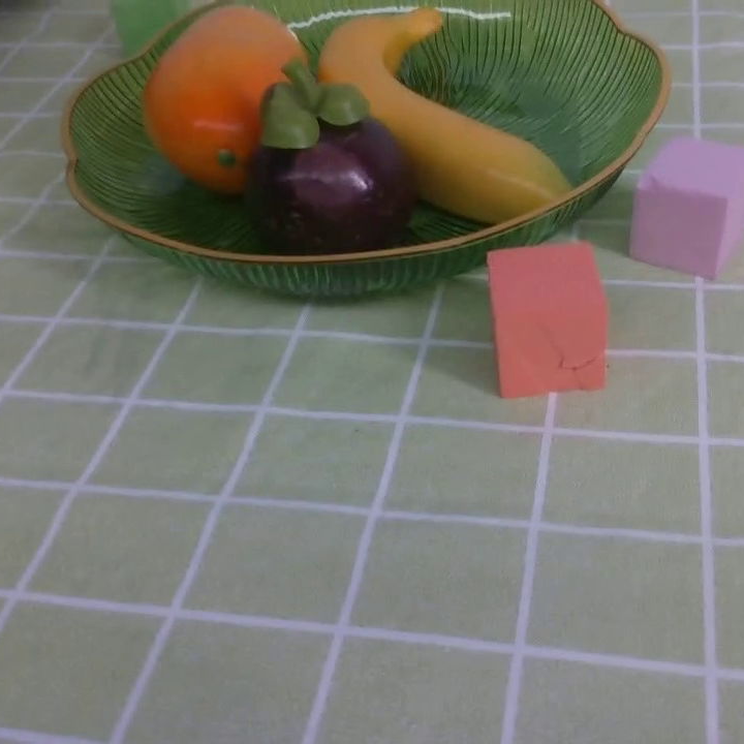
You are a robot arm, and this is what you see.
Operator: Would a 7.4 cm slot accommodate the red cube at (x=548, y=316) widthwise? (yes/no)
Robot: Yes
